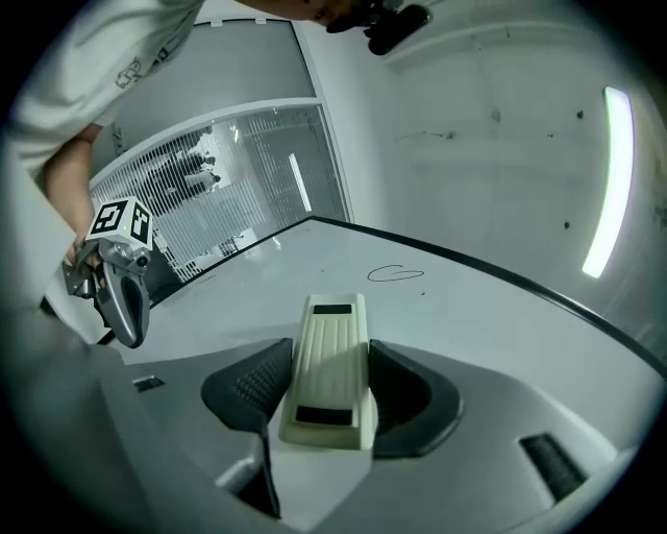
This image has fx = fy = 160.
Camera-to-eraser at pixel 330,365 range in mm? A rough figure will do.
Approximately 90 mm.
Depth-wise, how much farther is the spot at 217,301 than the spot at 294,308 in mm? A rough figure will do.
Approximately 45 mm.
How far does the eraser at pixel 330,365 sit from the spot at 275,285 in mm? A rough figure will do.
Approximately 174 mm.
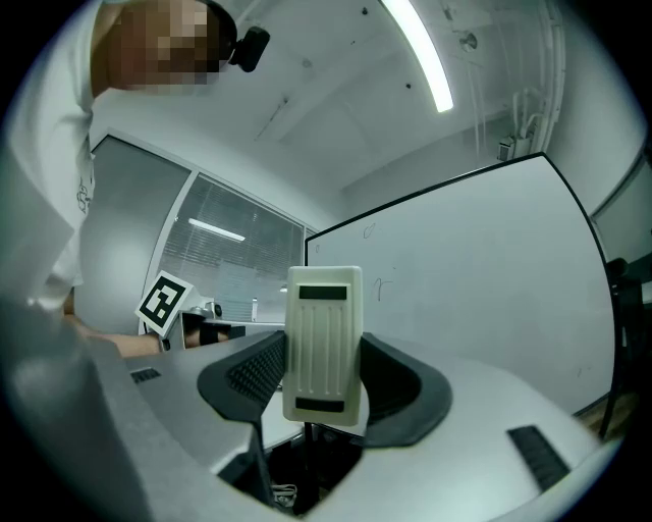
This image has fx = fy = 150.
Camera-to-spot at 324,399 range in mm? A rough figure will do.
Approximately 80 mm.
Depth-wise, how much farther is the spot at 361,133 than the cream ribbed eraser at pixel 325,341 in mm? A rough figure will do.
Approximately 1833 mm.
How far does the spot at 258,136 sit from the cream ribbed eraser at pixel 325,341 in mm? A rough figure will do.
Approximately 2371 mm.
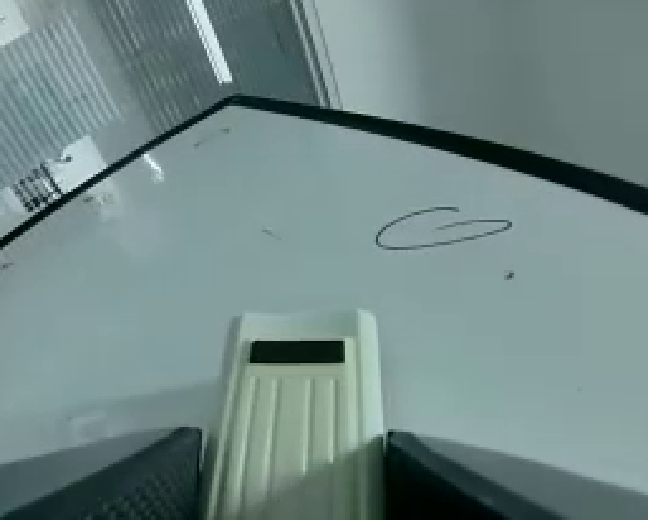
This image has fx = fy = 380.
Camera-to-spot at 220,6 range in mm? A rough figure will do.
Approximately 994 mm.
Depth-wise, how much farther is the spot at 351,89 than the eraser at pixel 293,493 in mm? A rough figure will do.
Approximately 1338 mm.
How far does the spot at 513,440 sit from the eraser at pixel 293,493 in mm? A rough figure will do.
Approximately 80 mm.
